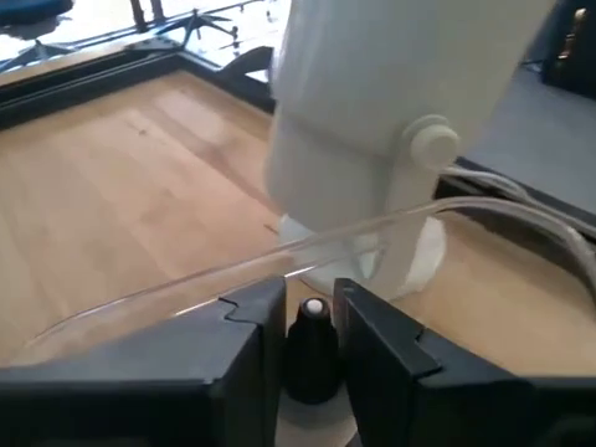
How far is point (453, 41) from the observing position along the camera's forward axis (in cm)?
14.1

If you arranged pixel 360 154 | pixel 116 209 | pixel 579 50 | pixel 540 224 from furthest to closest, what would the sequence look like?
pixel 579 50 → pixel 116 209 → pixel 540 224 → pixel 360 154

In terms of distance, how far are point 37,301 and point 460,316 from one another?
254 millimetres

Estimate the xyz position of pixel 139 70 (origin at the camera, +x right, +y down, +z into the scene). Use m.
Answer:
(-0.196, -0.190, 0.487)

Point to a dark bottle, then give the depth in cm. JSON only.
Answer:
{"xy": [313, 360], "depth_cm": 8.7}

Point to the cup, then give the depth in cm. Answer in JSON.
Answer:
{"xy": [392, 112], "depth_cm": 15.9}

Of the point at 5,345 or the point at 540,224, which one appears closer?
the point at 5,345

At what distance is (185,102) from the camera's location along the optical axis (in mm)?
444

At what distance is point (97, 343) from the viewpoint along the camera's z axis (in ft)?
0.72

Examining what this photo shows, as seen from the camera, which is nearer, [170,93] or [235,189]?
[235,189]

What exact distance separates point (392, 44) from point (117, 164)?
0.29m

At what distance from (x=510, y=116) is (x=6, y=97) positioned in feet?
7.48

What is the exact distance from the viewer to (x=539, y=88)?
238.3cm

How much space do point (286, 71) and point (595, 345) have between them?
0.689 feet

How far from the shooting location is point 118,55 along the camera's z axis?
0.52m

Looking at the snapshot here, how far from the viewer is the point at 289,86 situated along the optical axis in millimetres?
177

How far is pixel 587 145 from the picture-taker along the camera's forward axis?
192.1 centimetres

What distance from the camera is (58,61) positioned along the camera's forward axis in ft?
1.71

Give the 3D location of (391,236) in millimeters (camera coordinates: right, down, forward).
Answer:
(47, 7, 205)
